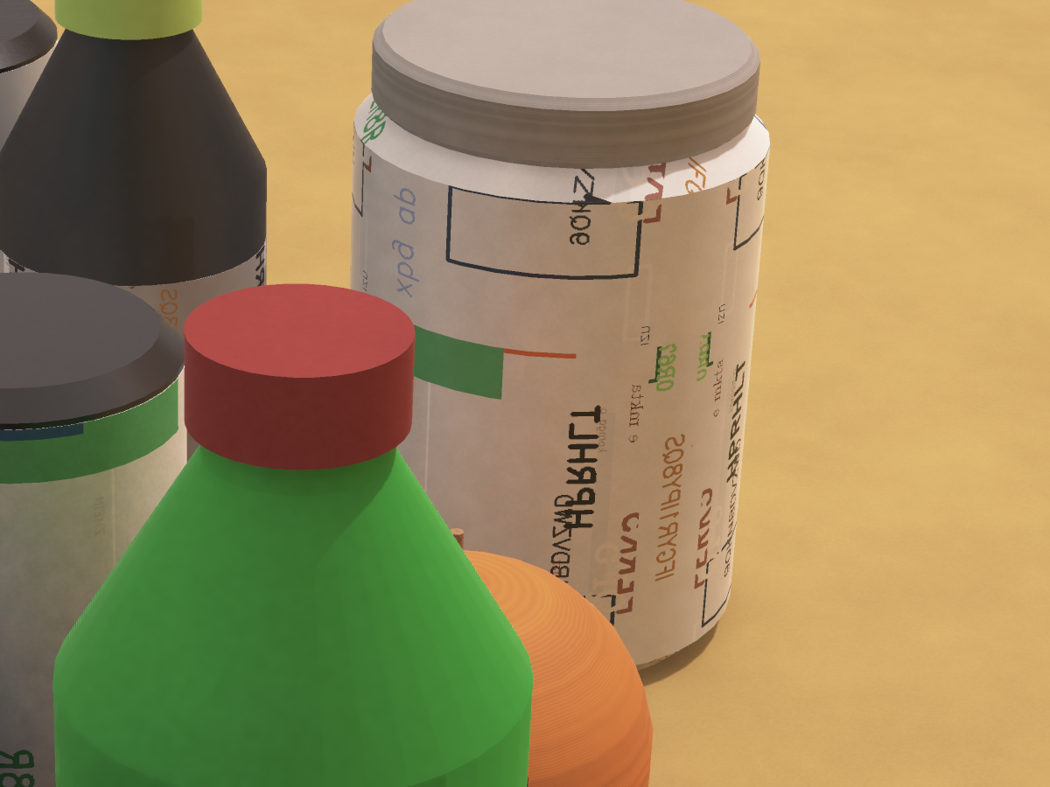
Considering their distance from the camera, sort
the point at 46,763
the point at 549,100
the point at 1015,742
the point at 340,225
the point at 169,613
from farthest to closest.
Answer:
1. the point at 340,225
2. the point at 1015,742
3. the point at 549,100
4. the point at 46,763
5. the point at 169,613

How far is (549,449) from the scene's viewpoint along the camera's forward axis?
0.587 meters

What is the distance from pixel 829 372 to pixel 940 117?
0.220 meters

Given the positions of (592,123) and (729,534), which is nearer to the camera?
(592,123)

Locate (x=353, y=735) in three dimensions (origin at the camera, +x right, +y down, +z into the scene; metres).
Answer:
(-0.022, 0.044, 0.365)

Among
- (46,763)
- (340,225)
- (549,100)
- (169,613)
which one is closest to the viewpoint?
(169,613)

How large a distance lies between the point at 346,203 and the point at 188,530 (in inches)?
19.82

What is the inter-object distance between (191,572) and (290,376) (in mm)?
31

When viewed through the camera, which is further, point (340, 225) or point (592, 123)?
point (340, 225)

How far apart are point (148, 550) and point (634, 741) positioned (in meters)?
0.158

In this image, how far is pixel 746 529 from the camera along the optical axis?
68.8 cm

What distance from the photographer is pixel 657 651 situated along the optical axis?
618mm

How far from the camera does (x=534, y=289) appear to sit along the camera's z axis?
572mm

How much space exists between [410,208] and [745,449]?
17.7 centimetres

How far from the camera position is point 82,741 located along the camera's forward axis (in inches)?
14.76

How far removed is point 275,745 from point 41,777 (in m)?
0.104

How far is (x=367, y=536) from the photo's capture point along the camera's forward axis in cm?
36.9

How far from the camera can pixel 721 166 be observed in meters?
0.580

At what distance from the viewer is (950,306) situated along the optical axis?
0.819 m

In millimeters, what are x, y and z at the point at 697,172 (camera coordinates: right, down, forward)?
(35, -45, 575)

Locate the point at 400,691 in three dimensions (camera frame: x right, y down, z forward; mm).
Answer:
(-16, 39, 369)

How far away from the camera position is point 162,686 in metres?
0.368
